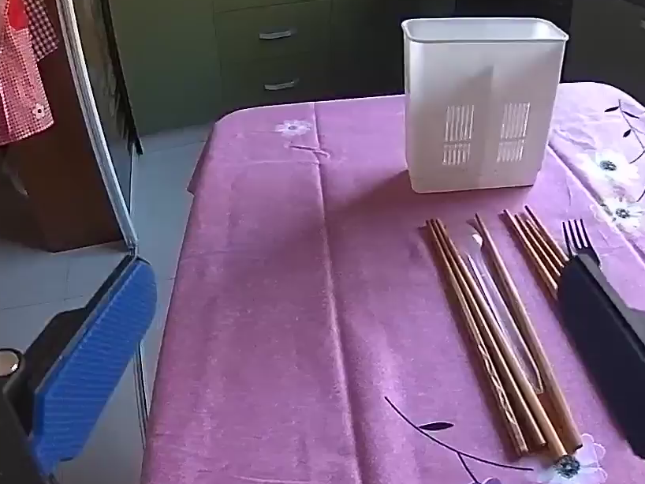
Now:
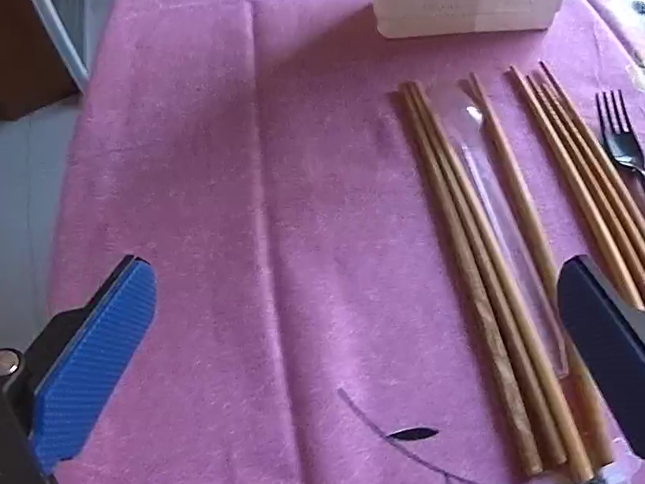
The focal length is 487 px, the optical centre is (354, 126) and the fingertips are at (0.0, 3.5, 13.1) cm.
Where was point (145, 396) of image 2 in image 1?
[242, 403]
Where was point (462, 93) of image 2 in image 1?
[469, 226]
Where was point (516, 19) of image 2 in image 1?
[508, 178]
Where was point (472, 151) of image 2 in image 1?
[475, 261]
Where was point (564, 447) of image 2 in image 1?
[543, 436]
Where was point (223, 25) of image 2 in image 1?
[298, 178]
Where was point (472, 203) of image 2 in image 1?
[475, 291]
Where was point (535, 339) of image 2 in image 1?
[519, 370]
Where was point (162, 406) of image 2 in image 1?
[255, 409]
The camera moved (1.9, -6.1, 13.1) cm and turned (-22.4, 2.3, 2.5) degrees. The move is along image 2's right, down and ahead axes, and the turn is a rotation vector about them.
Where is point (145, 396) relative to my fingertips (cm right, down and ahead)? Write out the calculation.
Same point in image 1: (242, 403)
Lens distortion: noticeable, but triangulation still works here
Without the rotation = (242, 403) rotated by (22.4, -2.3, -2.5) degrees = (243, 193)
Shift in y = 193 - 396 = -203 px
Pixels from centre = 193 - 126 = 67 px
Depth = (focal length * move down - pixels from centre * move ahead) / shift = (487 * (-6.1) - 67 * 13.1) / (-203) = (-2970.7 - 877.7) / (-203) = -3848.4 / (-203) = 19.0 cm
Right of the camera: about -10.0 cm
Down from the camera: about 12.8 cm
From the fingertips = (right, down, depth) - fingertips = (-10.0, 12.8, 19.0) - (0.0, 3.5, 13.1) = (-10.0, 9.3, 5.9) cm
Is that point where the fingertips would close? no
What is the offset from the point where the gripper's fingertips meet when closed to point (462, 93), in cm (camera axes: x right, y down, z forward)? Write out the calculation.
Same point in image 1: (469, 226)
Lens distortion: too large to triangulate
Depth by eye: about 29.8 cm
Right of the camera = (x - centre x) * depth / focal length = (462 - 354) * 29.8 / 487 = 6.6 cm
Down from the camera = (y - centre y) * depth / focal length = (93 - 126) * 29.8 / 487 = -2.0 cm
From the fingertips = (right, down, depth) - fingertips = (6.6, -2.0, 29.8) - (0.0, 3.5, 13.1) = (6.6, -5.5, 16.7) cm
Is that point where the fingertips would close? no
